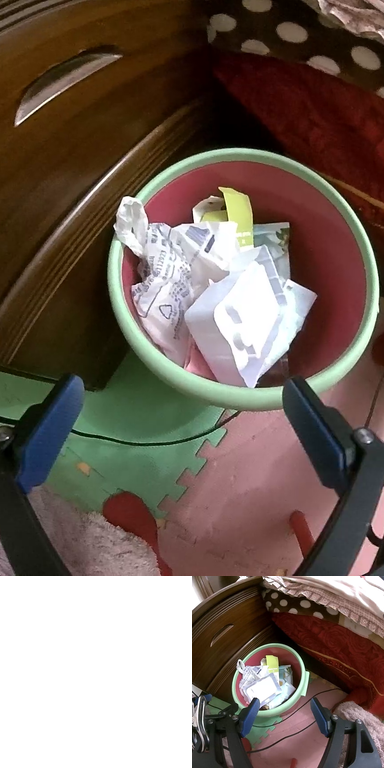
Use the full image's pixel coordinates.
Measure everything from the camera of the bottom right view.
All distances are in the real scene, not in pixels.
distance from the spot at x=255, y=611 to the spot at x=338, y=692 is roughly 51.4 centimetres
The spot at x=250, y=646 is at a depth of 34.4 centimetres.
The photo places the spot at x=338, y=692 at a depth of 40.1 centimetres.
